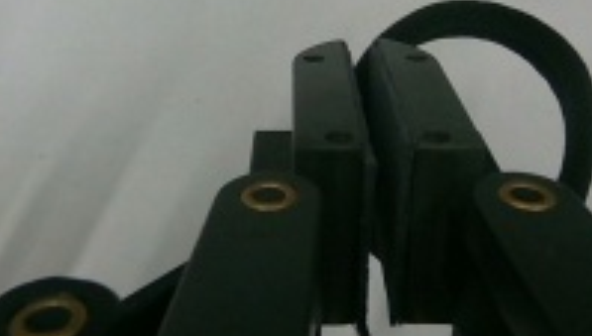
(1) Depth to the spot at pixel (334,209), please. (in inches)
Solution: Roughly 3.3 in.
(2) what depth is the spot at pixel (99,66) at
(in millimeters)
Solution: Roughly 163 mm.
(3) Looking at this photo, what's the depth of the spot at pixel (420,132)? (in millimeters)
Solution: Roughly 82 mm.
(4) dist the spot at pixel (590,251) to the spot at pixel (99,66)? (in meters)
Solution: Roughly 0.130 m.
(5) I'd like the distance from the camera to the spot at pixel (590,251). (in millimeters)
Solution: Roughly 65 mm.
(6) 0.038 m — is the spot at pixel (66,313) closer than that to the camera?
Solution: No.
